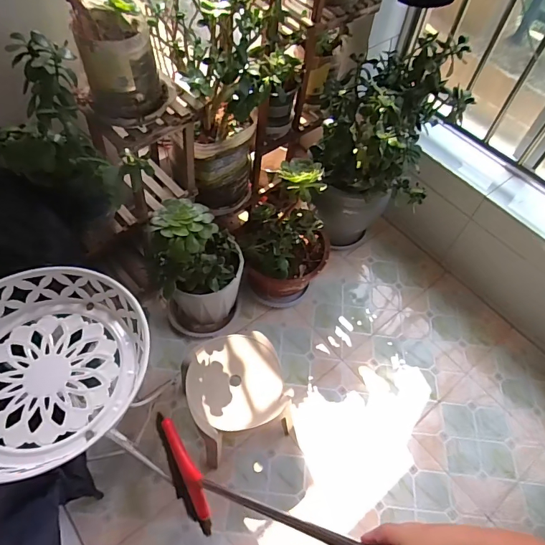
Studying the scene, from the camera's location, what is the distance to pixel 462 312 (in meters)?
1.531

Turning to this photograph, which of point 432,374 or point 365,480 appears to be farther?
point 432,374

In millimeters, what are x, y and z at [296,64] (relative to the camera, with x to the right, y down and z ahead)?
(71, -614, 1221)

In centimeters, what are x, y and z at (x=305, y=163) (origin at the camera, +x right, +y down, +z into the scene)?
(8.7, -28.4, 107.7)

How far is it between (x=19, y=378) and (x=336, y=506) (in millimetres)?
914

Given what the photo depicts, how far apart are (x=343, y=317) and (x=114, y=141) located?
93.2 cm

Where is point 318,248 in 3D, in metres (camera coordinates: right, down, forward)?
(0.150, -0.079, 1.365)

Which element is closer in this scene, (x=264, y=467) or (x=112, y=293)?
(x=112, y=293)

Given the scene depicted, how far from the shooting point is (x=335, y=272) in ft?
5.107

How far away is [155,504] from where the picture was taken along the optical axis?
114.1cm

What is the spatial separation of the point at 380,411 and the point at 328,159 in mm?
819

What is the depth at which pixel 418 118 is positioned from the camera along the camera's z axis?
1.207 metres

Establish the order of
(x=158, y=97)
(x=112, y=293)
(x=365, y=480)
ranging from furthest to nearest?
(x=365, y=480), (x=158, y=97), (x=112, y=293)

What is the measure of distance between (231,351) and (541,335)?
106.1 centimetres

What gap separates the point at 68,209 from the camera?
106.0cm

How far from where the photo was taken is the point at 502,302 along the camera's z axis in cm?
147.7

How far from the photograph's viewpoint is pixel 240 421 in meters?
1.013

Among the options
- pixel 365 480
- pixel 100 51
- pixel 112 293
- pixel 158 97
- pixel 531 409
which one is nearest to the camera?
pixel 112 293

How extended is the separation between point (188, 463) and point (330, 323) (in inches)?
26.11

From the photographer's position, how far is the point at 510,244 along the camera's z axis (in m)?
1.319

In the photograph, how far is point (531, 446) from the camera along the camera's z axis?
1.266 metres

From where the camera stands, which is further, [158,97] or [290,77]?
[290,77]

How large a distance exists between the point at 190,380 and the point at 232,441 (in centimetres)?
30.9
